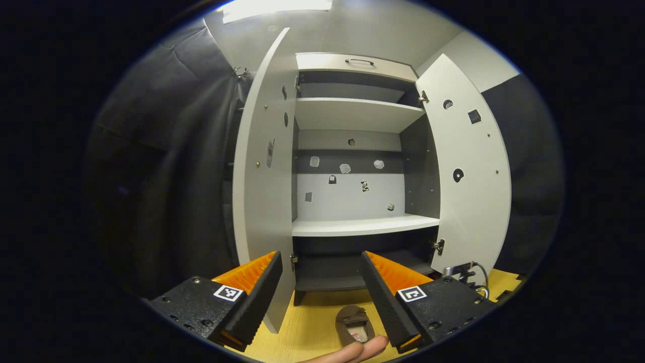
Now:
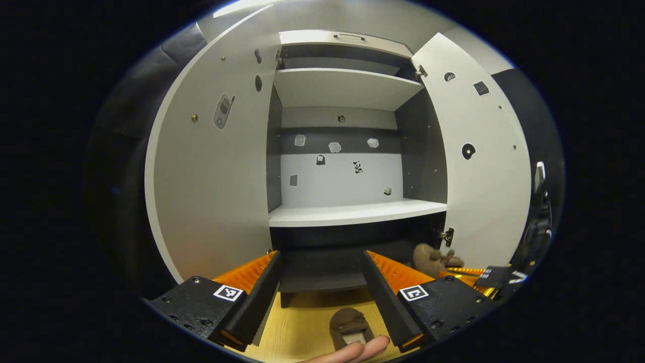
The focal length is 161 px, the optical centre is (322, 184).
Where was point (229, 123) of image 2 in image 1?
[273, 162]
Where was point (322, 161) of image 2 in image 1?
[334, 181]
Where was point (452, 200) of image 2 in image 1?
[444, 216]
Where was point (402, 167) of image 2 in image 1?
[405, 186]
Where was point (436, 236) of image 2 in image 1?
[430, 246]
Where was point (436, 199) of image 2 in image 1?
[432, 215]
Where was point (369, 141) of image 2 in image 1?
[375, 162]
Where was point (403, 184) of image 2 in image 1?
[405, 201]
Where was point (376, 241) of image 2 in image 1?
[380, 250]
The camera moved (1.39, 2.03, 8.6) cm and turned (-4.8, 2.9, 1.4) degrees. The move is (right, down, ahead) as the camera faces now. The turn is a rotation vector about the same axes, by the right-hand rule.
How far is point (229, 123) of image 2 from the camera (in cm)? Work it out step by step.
In image 1: (273, 162)
Lens distortion: too large to triangulate
Estimated depth: about 15.5 cm
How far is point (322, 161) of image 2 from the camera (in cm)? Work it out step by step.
In image 1: (334, 181)
Lens distortion: small
Corrected for the turn = (334, 181) rotated by (4.8, -2.9, -1.4) degrees = (326, 167)
Parallax in y = 167 - 161 = 6 px, too small to triangulate
Estimated depth: about 59.4 cm
